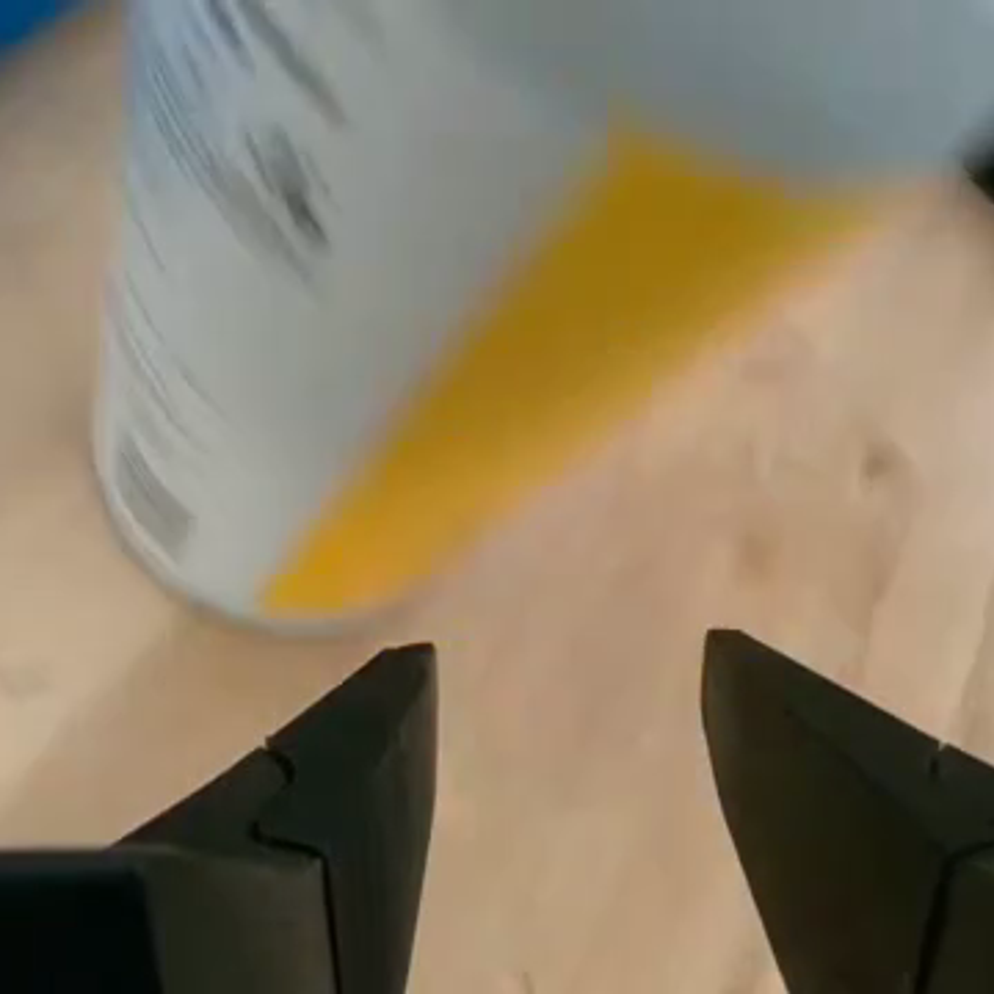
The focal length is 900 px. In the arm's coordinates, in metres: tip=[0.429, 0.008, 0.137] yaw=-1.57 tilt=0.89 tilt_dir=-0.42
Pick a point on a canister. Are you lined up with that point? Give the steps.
Canister: at (418, 277)
Where the gripper would land, going straight down: (279, 797)
Error right in the picture ≈ -0.029 m, after correcting for the viewing angle (in raw pixels, the point is right of the landing spot)
Error up in the picture ≈ 0.035 m
Picture right, in the arm's axes = (cos(yaw), sin(yaw)) = (cos(-1.57), sin(-1.57)) = (0.001, -1.000)
Picture up, in the arm's axes = (-sin(yaw), cos(yaw)) = (1.000, 0.001)
Move = error right × picture right + error up × picture up = -0.029 × (0.001, -1.000) + 0.035 × (1.000, 0.001) = (0.035, 0.029) m
Target = tip + move = (0.429, 0.008) + (0.035, 0.029) = (0.464, 0.037) m
Length of the move = √(0.035² + 0.029²) = 0.045 m
Lined up (within 0.02 m)? 0.045 ≥ 0.02, so no
